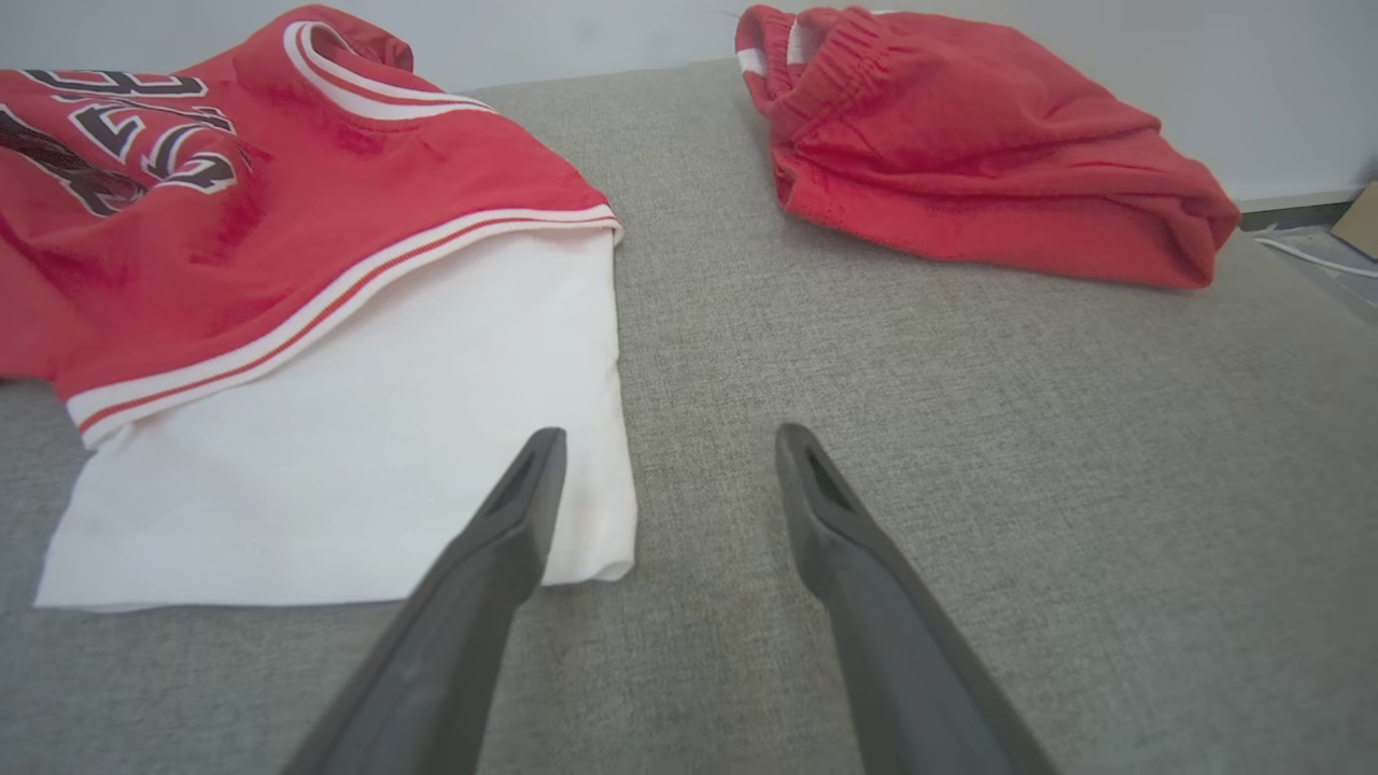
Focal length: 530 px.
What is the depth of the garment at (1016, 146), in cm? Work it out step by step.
Physical size: about 13.4 cm
Edges: (765, 116), (1206, 170)
Apparent size = sqrt((1206 - 765)^2 + (170 - 116)^2) = 444 px
Distance = focal length * physical size / apparent size = 530 * 13.4 / 444 = 16.0 cm
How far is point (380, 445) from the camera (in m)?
0.135
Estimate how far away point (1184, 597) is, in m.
0.108
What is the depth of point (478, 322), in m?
0.155
